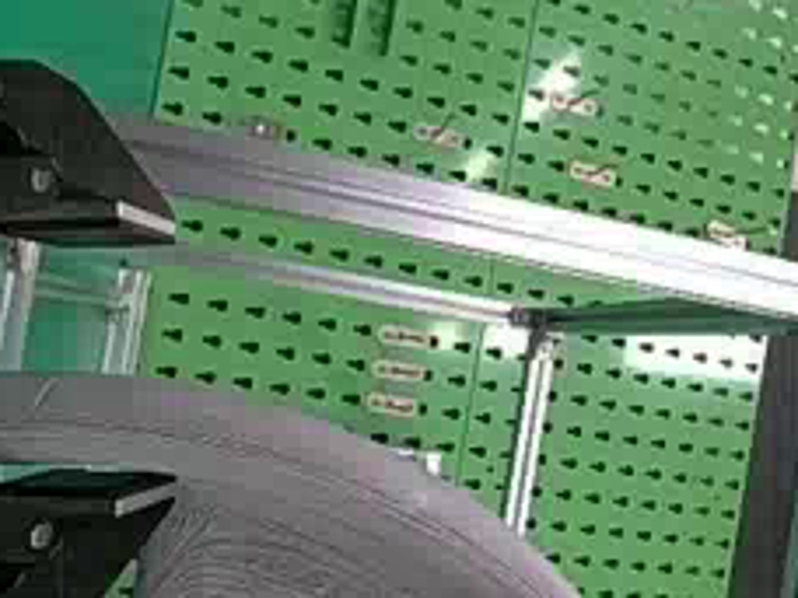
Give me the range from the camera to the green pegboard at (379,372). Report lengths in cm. 109.4
